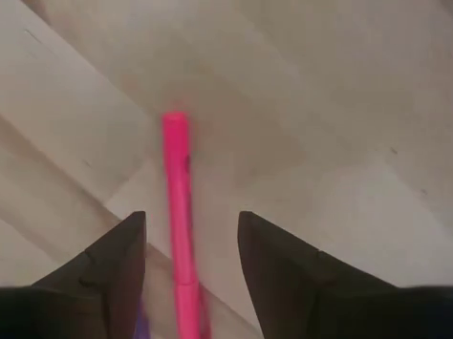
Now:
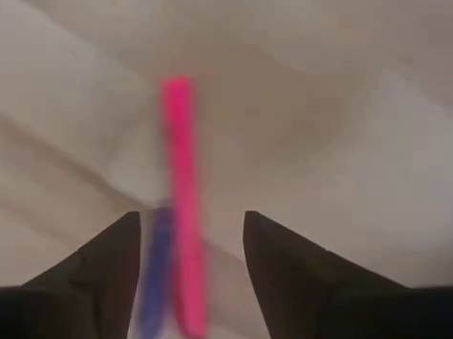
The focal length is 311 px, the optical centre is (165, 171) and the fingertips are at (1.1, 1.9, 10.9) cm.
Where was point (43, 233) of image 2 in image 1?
[37, 244]
